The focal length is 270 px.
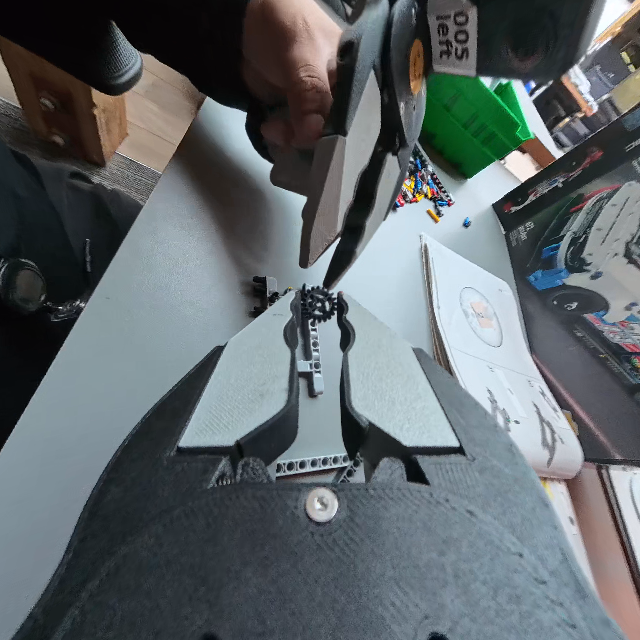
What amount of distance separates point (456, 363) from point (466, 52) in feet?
0.749

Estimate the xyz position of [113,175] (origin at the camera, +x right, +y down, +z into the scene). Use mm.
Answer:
(-673, -470, 876)

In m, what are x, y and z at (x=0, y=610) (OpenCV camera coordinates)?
(-0.116, 0.106, 0.098)

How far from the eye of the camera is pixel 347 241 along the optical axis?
16.5 centimetres

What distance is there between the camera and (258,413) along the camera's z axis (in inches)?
2.80

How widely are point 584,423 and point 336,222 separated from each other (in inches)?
14.93

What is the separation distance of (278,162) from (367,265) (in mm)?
137

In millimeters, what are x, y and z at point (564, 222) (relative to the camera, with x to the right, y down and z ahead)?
(377, -150, 414)

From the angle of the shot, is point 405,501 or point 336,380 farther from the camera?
point 336,380

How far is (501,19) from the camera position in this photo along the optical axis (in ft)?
0.439

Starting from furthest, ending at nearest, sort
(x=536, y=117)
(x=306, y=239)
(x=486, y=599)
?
(x=536, y=117) → (x=306, y=239) → (x=486, y=599)

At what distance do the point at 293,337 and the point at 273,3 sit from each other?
19.5 centimetres

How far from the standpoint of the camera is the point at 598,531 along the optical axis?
1.019ft

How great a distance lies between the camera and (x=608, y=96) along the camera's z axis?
9.526 ft

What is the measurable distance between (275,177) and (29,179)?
0.198 metres

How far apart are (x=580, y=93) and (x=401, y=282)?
3206 millimetres

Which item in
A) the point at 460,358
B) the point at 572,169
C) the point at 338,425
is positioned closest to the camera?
the point at 338,425

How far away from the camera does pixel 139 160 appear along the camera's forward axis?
942mm

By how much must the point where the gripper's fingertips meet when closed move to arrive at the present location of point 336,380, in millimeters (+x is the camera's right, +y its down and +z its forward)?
(13, 60, 54)

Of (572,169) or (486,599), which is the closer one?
(486,599)

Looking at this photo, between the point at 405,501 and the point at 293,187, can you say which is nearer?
the point at 405,501

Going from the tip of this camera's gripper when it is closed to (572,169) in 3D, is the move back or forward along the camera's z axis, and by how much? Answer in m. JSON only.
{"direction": "forward", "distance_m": 0.270}

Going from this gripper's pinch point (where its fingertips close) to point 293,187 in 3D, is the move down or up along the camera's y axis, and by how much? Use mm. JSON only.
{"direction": "up", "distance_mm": 62}

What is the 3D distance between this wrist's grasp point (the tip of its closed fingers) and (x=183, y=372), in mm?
90

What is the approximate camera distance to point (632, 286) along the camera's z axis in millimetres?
320

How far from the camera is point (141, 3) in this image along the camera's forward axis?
0.187 metres

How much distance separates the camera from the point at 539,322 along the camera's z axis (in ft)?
1.284
